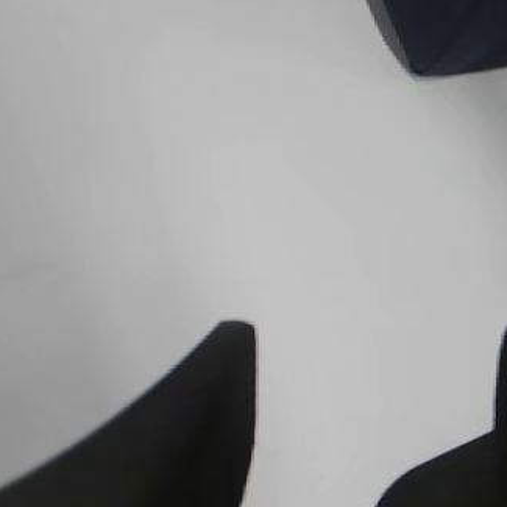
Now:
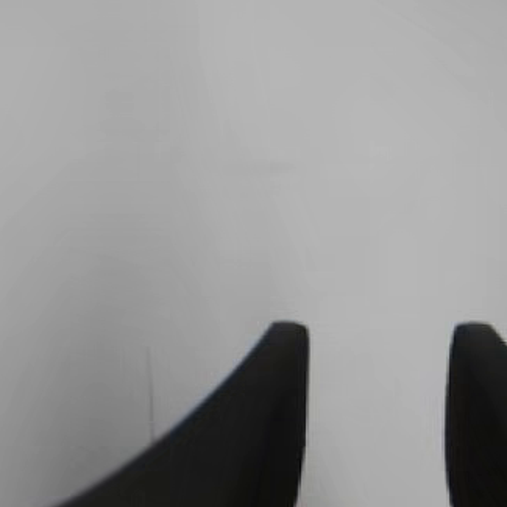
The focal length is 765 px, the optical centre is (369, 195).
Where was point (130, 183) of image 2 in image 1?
out of view
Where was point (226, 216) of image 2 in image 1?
[7, 329]
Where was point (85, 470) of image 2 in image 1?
out of view
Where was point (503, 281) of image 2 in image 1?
[302, 337]
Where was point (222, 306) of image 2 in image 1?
[17, 429]
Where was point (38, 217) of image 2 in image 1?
out of view
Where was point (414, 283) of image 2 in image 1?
hidden
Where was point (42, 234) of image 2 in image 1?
out of view
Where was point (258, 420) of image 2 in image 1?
on the gripper
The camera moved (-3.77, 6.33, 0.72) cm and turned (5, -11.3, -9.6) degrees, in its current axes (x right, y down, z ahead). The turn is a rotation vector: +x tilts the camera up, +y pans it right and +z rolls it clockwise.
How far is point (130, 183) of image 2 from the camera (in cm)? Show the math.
In image 1: out of view, so can't triangulate
Depth by eye ≈ 38.8 cm
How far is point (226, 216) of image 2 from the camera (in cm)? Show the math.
In image 1: (7, 329)
Lens distortion: small
With the camera's turn undone = (7, 329) rotated by (-5, 11.3, 9.6) degrees = (152, 340)
Shift in y = 340 − 216 = 124 px
Pixels from centre = 340 − 195 = 145 px
Depth = (focal length × move down − pixels from centre × move ahead) ÷ shift = (765 × 6.33 − 145 × 0.72) ÷ 124 = (4842.45 − 104.4) ÷ 124 = 4738.05 ÷ 124 = 38.2 cm
